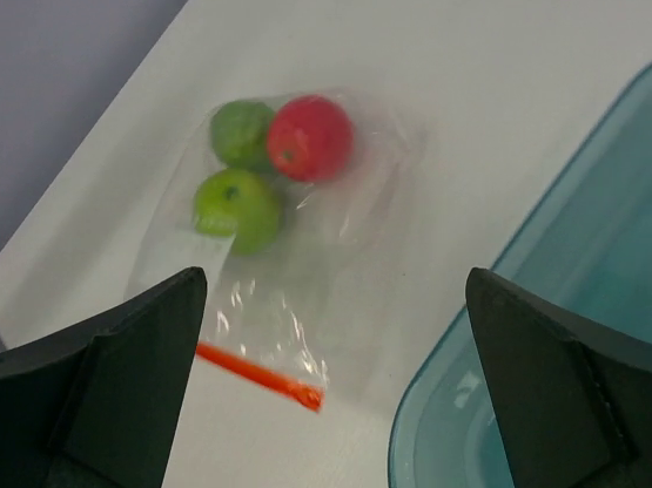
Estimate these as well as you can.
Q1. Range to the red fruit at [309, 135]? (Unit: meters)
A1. 0.401

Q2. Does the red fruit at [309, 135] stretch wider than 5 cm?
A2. yes

